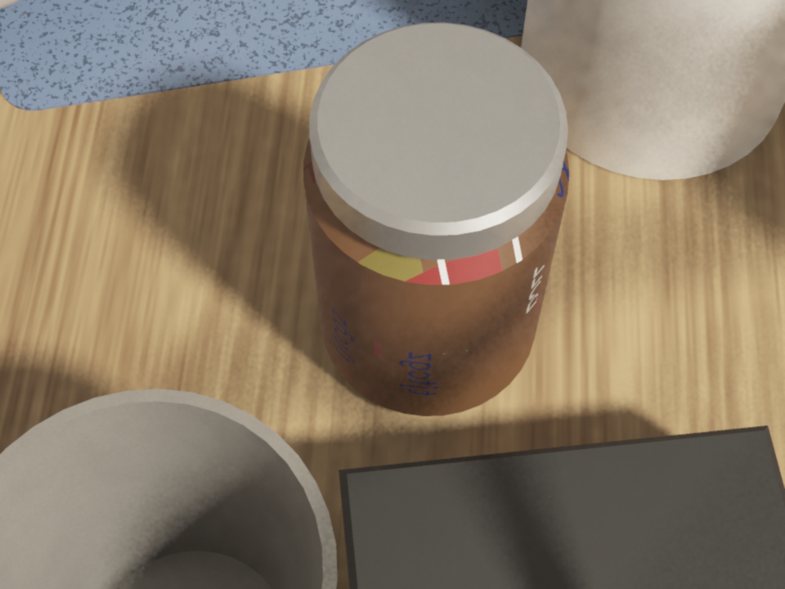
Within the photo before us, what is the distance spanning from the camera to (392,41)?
29.2 cm

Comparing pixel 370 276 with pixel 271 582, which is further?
pixel 271 582

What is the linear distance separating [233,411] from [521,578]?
81 millimetres

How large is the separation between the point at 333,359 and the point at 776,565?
0.440ft

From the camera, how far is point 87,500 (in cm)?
30.1

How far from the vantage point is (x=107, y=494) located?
1.000 feet

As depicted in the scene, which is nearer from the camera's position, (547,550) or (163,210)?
(547,550)

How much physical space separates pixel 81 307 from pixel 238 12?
122 mm

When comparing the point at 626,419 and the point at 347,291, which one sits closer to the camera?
the point at 347,291

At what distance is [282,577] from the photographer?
32.0 centimetres

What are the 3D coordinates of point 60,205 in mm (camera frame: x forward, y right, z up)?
(396, -106, 28)

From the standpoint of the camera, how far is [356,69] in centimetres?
28.8

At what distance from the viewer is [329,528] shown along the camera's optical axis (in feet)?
0.869

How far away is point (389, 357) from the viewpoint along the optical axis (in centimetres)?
32.5

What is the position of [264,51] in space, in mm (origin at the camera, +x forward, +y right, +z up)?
(423, -44, 83)

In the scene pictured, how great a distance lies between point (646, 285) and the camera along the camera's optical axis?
1.253 ft
